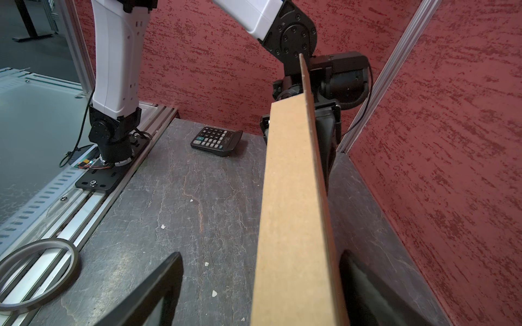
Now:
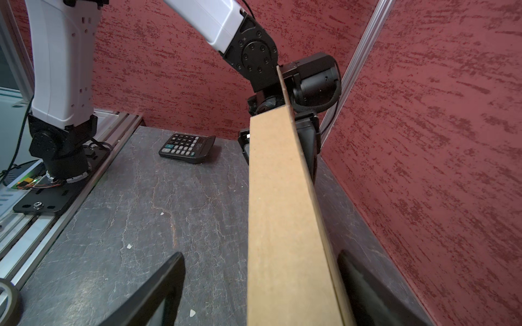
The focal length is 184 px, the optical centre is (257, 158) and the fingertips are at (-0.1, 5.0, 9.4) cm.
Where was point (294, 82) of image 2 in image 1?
[324, 75]
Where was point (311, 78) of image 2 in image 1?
[341, 75]
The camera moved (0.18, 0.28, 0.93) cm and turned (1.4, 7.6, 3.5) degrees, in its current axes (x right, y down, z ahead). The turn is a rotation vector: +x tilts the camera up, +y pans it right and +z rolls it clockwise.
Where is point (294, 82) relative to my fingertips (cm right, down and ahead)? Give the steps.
Match in image 1: (324, 75)
Lens distortion: small
Corrected for the turn = (324, 75) rotated by (-1.4, -7.6, -3.5) degrees = (292, 80)
Parallax in x = 292 - 294 = -2 px, too small to triangulate
Depth by eye ≈ 26.8 cm
Right of the camera ≈ 5.3 cm
Down from the camera ≈ -10.3 cm
Offset = (right, down, depth) - fingertips = (5.3, -10.3, 26.8) - (-0.1, 5.0, 9.4) = (5.4, -15.3, 17.4) cm
Between the fingers? no
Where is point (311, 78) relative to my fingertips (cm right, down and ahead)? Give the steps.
Match in image 1: (341, 75)
Lens distortion: small
Corrected for the turn = (341, 75) rotated by (-1.4, -7.6, -3.5) degrees = (308, 80)
Parallax in x = 308 - 311 = -3 px, too small to triangulate
Depth by eye ≈ 26.2 cm
Right of the camera ≈ 7.6 cm
Down from the camera ≈ -10.6 cm
Offset = (right, down, depth) - fingertips = (7.6, -10.6, 26.2) - (-0.1, 5.0, 9.4) = (7.7, -15.6, 16.8) cm
Between the fingers? no
